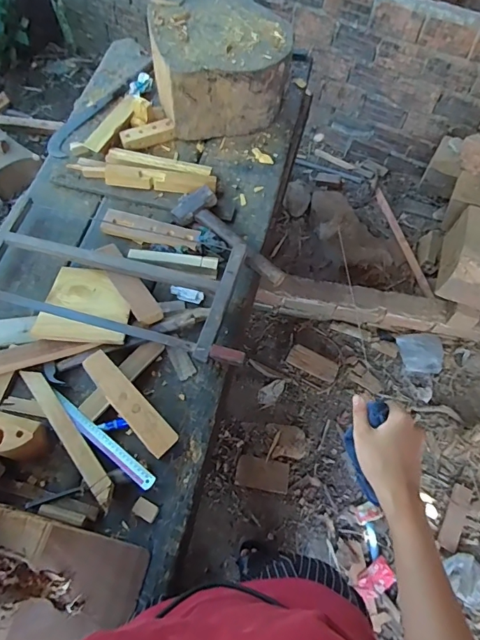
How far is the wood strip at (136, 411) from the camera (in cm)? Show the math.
Opposite edges: (88, 356), (169, 449)
Physical size: about 24.2 cm
Size in the image = sqrt((169 - 88)^2 + (449 - 356)^2) = 123 px
Focal length: about 440 px
Distance from the camera = focal length * physical size / size in the image = 440 * 24.2 / 123 = 86.6 cm
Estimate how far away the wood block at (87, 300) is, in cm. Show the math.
Opposite edges: (37, 315), (130, 315)
Physical size: about 21.0 cm
Size in the image = 130 - 37 = 93 px
Distance from the camera = focal length * physical size / size in the image = 440 * 21.0 / 93 = 99.4 cm
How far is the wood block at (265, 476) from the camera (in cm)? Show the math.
Opposite edges: (236, 468), (289, 479)
Physical size: about 17.4 cm
Size in the image = sqrt((289 - 236)^2 + (479 - 468)^2) = 54 px
Distance from the camera = focal length * physical size / size in the image = 440 * 17.4 / 54 = 141.8 cm
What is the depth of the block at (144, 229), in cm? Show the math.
Opposite edges: (102, 219), (198, 245)
Physical size: about 24.8 cm
Size in the image = sqrt((198 - 102)^2 + (245 - 219)^2) = 99 px
Distance from the camera = focal length * physical size / size in the image = 440 * 24.8 / 99 = 110.2 cm
